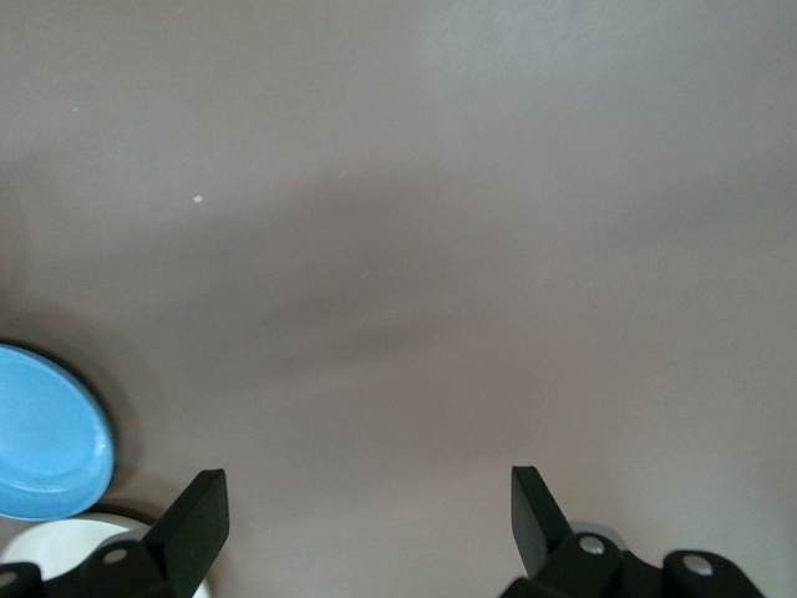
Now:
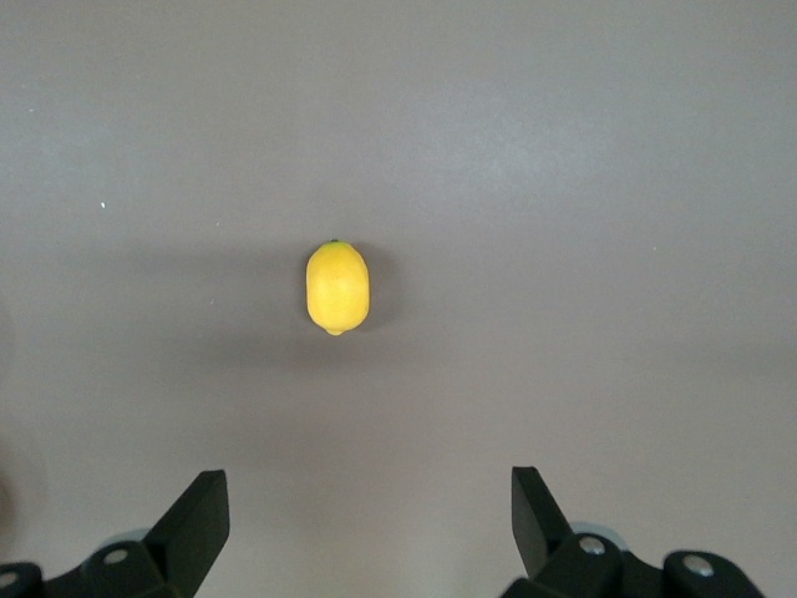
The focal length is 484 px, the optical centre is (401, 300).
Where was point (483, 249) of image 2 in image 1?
[721, 89]
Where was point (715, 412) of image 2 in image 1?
out of view
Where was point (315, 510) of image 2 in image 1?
[554, 483]
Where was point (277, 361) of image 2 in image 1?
[466, 328]
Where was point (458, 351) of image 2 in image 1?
[706, 244]
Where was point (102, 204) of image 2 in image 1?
[200, 204]
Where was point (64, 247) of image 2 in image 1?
[175, 271]
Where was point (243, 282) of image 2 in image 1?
[398, 243]
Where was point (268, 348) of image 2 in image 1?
[451, 315]
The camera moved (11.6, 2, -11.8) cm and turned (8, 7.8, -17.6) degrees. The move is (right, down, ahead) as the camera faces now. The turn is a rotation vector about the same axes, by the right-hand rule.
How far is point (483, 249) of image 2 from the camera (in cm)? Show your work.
Same point in image 1: (721, 89)
Lens distortion: small
Corrected for the turn = (721, 89) rotated by (-8, -7.8, 17.6) degrees = (658, 261)
Parallax in x = 658 - 483 = 175 px
Pixels from centre = 658 - 401 = 257 px
Depth = (focal length * move right - pixels from centre * move ahead) / parallax = (484 * 11.6 - 257 * (-11.8)) / 175 = (5614.4 - (-3032.6)) / 175 = 8647 / 175 = 49.4 cm
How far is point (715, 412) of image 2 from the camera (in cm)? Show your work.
Same point in image 1: out of view, so can't triangulate
Depth by eye: about 51.9 cm
